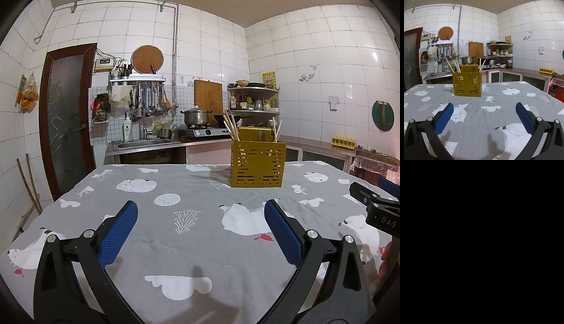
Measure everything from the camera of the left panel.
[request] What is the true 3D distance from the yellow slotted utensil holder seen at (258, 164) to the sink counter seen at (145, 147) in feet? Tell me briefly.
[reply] My estimate is 2.8 feet.
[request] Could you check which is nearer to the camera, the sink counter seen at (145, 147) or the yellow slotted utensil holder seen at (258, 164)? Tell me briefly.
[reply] The yellow slotted utensil holder is nearer.
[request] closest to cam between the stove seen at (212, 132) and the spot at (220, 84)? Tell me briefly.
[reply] Looks like the stove seen at (212, 132).
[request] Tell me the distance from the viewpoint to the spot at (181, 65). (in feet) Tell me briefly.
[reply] That's 5.2 feet.
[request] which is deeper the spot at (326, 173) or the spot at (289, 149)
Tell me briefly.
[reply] Probably the spot at (289, 149).
